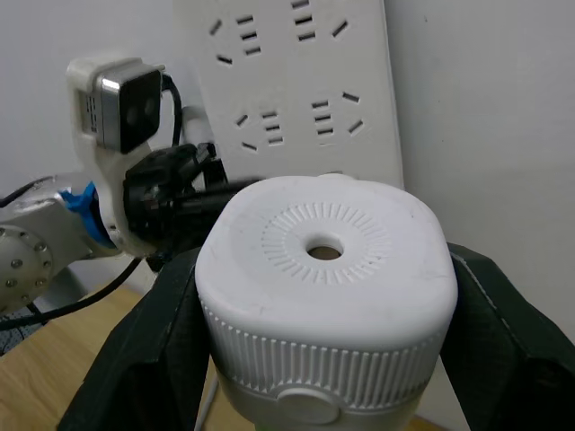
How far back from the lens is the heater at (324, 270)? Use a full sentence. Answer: In camera coordinates, the heater at (324, 270) has a depth of 7.3 cm.
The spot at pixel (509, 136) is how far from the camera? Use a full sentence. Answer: The depth of the spot at pixel (509, 136) is 18.2 cm.
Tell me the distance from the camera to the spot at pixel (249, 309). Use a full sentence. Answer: The spot at pixel (249, 309) has a depth from the camera of 6.3 cm.
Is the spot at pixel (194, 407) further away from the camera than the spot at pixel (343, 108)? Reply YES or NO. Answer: NO.
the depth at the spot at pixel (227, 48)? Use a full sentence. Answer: The depth of the spot at pixel (227, 48) is 15.6 cm.
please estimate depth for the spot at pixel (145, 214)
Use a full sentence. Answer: The z-distance from the camera to the spot at pixel (145, 214) is 19.0 cm.
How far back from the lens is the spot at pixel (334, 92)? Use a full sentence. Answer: The spot at pixel (334, 92) lies at roughly 16.1 cm from the camera.
